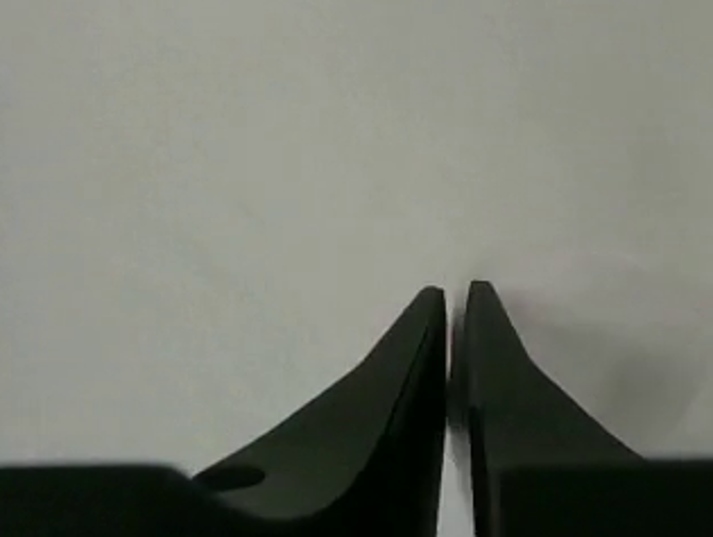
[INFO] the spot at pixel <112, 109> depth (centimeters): 49
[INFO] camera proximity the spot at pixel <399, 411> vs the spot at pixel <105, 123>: spot at pixel <399, 411>
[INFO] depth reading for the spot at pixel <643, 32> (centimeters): 29
